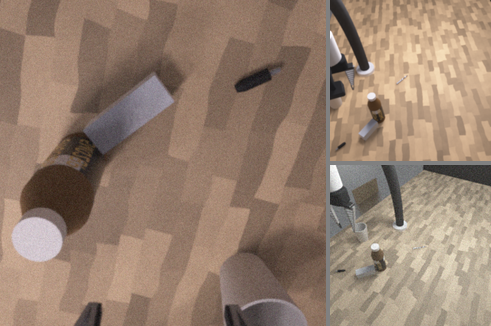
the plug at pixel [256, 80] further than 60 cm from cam no
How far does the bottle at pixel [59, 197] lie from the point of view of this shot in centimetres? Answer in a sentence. From the viewpoint of this photo, the bottle at pixel [59, 197] is 24.4 cm away.
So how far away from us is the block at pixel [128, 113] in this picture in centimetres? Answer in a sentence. The camera sees the block at pixel [128, 113] at a depth of 32.7 cm.
